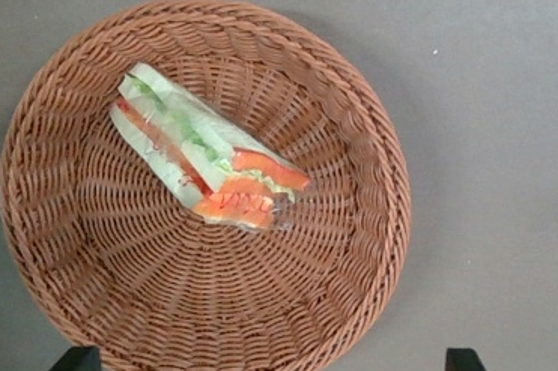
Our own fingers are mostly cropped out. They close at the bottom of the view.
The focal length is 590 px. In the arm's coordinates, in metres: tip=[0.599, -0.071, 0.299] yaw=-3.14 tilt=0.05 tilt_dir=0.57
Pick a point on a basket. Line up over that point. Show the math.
Basket: pixel (62, 251)
Where the gripper would land: (320, 166)
Gap right in the image ~ -0.200 m
Gap up in the image ~ -0.064 m
Image right, in the arm's axes = (cos(yaw), sin(yaw)) = (cos(-3.14), sin(-3.14)) = (-1.000, -0.002)
Image up, in the arm's axes = (-sin(yaw), cos(yaw)) = (0.002, -1.000)
Move = gap right * image right + gap up * image up = -0.200 * (-1.000, -0.002) + (-0.064) * (0.002, -1.000) = (0.200, 0.064) m
Goal = tip + move = (0.599, -0.071) + (0.200, 0.064) = (0.799, -0.007) m
Distance to move = sqrt(0.200**2 + 0.064**2) = 0.210 m
Lined up already (within 0.02 m)? 0.210 >= 0.02, so no
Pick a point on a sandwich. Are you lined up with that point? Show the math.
Sandwich: pixel (206, 162)
Where the gripper would land: (320, 166)
Gap right in the image ~ -0.061 m
Gap up in the image ~ 0.023 m
Image right, in the arm's axes = (cos(yaw), sin(yaw)) = (cos(-3.14), sin(-3.14)) = (-1.000, -0.002)
Image up, in the arm's axes = (-sin(yaw), cos(yaw)) = (0.002, -1.000)
Move = gap right * image right + gap up * image up = -0.061 * (-1.000, -0.002) + 0.023 * (0.002, -1.000) = (0.061, -0.023) m
Goal = tip + move = (0.599, -0.071) + (0.061, -0.023) = (0.660, -0.094) m
Distance to move = sqrt(0.061**2 + (-0.023)**2) = 0.065 m
Lined up (within 0.02 m)? 0.065 >= 0.02, so no
